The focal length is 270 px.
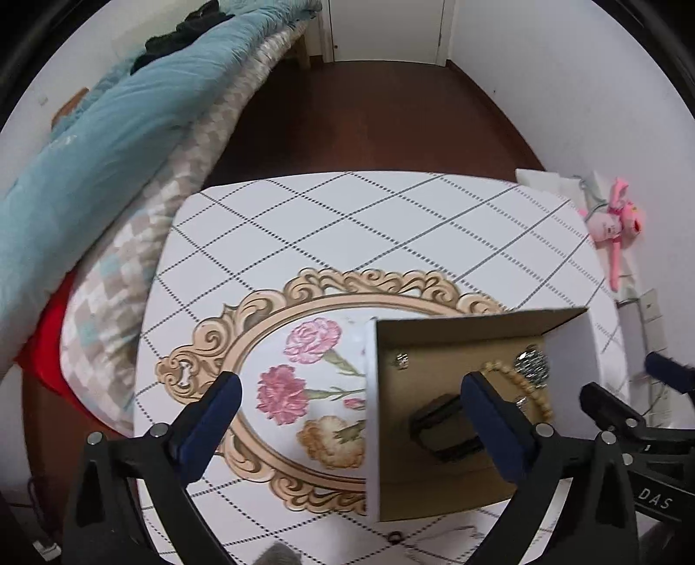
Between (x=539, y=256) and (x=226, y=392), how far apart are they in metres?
0.310

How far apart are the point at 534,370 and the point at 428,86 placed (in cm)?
173.5

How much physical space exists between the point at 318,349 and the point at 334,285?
2.26 inches

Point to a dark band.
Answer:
[439,417]

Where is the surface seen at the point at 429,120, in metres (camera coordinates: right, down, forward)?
(0.384, -0.843, 1.047)

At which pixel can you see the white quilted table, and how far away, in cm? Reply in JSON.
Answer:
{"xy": [348, 226], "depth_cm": 25.8}

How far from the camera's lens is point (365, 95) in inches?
45.31

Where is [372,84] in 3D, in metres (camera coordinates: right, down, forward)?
(0.134, -1.251, 1.218)

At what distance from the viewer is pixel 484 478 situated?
0.500 feet

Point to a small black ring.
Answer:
(394,538)

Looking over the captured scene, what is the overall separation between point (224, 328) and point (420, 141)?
1.105 metres

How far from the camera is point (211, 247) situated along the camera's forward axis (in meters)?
0.257

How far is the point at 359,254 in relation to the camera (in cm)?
24.5

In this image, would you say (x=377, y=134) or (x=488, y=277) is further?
(x=377, y=134)

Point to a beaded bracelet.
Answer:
[532, 393]

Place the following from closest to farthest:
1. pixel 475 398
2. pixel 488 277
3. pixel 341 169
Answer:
pixel 475 398
pixel 488 277
pixel 341 169

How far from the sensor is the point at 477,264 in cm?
23.8

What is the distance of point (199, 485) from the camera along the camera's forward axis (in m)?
0.165

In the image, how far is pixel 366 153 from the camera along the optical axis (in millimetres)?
947

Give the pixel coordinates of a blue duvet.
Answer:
(87, 152)

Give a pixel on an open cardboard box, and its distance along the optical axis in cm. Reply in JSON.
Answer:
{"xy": [569, 343], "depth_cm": 16.5}

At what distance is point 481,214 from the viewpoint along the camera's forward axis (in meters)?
0.262

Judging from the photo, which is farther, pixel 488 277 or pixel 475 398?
pixel 488 277
